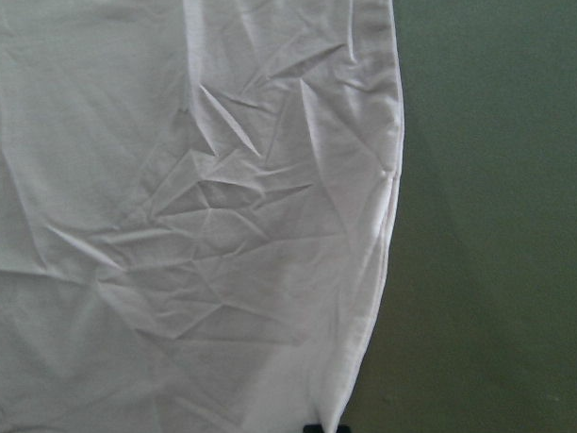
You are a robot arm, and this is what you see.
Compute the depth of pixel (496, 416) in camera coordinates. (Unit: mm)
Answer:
about 203 mm
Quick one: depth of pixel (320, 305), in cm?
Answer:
about 22.0 cm
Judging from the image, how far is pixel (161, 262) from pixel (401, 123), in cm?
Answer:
about 14.6 cm
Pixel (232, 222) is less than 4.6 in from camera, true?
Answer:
no
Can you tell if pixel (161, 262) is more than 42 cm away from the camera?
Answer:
no
